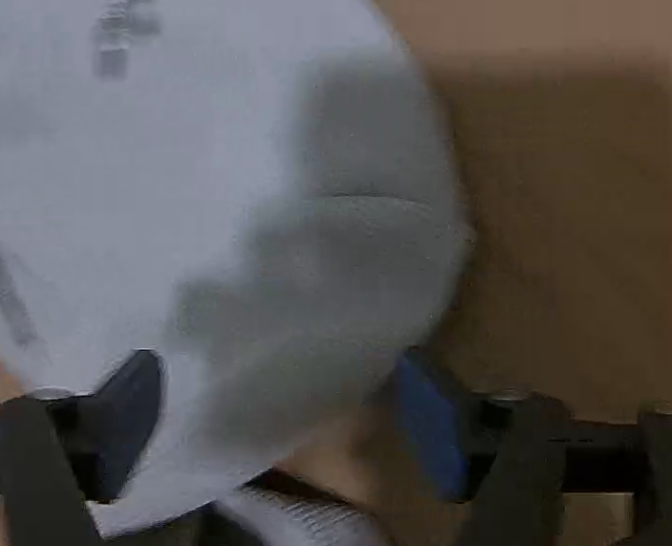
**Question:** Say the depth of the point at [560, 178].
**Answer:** 0.169 m.

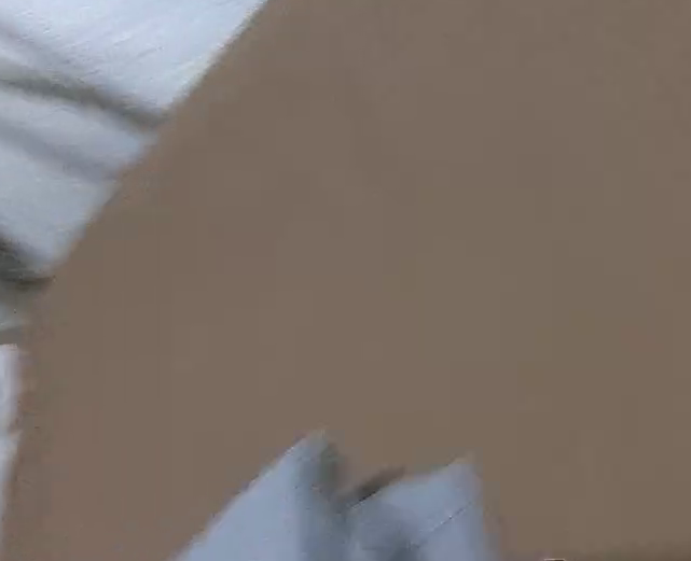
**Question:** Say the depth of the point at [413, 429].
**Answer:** 0.221 m.

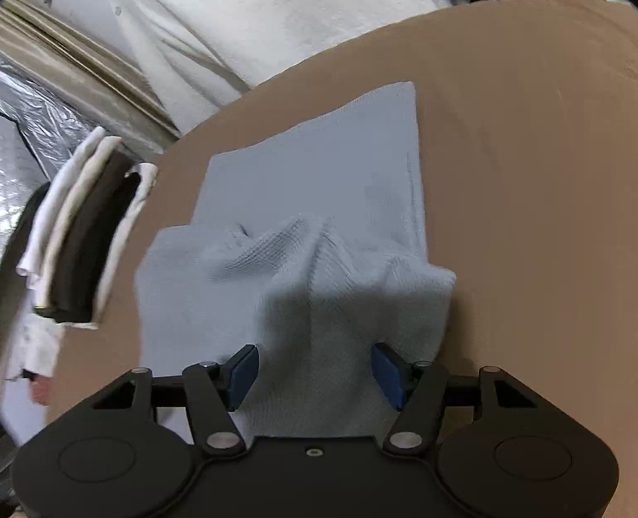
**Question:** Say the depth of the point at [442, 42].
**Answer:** 0.266 m.

